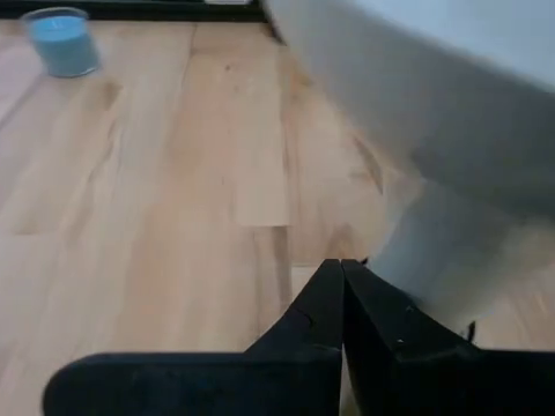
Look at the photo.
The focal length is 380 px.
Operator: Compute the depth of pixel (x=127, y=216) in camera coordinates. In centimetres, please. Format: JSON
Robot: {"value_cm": 24.3}
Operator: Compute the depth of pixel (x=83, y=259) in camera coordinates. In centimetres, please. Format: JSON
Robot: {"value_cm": 22.2}
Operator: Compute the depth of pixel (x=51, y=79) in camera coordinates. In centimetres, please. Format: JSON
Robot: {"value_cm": 36.3}
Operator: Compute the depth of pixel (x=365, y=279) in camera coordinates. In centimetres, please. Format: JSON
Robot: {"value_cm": 8.7}
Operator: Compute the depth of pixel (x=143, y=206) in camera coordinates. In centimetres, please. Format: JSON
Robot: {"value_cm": 25.0}
